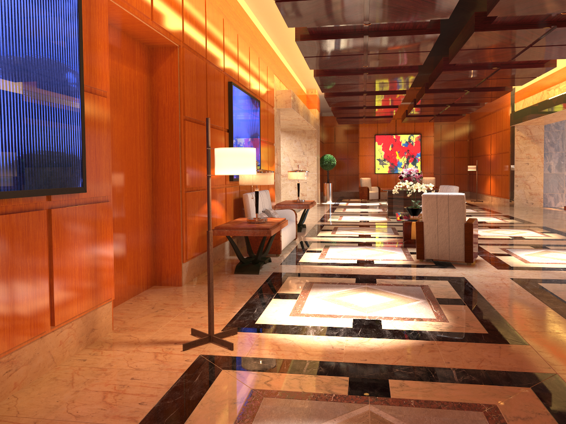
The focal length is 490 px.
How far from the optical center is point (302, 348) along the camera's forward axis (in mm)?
3488

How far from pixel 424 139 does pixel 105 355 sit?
1974 cm

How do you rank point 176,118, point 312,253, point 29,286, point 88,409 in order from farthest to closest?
point 312,253 → point 176,118 → point 29,286 → point 88,409

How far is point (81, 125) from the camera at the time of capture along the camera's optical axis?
3.31 metres

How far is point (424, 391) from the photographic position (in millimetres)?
2792

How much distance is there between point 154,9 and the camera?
4616 mm

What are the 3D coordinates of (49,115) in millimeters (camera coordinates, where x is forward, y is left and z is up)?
(2983, 1422, 468)

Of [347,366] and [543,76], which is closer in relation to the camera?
[347,366]

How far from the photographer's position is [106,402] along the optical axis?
2.69 meters

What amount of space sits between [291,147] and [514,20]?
1107 centimetres

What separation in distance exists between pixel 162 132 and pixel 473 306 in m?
3.64

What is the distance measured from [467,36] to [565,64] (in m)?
6.29

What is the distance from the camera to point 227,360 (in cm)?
328

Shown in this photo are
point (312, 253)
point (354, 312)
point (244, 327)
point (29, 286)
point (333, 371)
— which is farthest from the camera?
point (312, 253)

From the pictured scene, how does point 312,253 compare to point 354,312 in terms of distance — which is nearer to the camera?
point 354,312

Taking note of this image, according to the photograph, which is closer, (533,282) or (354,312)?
(354,312)

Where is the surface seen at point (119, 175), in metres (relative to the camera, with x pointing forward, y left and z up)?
(4.70, 1.57, 0.16)

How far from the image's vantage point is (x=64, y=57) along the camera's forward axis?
314 cm

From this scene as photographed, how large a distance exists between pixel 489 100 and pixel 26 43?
540 inches

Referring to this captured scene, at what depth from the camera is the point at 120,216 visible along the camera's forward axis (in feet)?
15.5

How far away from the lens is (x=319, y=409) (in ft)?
8.52

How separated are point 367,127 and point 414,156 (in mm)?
2439

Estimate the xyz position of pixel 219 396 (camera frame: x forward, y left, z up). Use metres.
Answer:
(2.75, 0.36, -1.15)
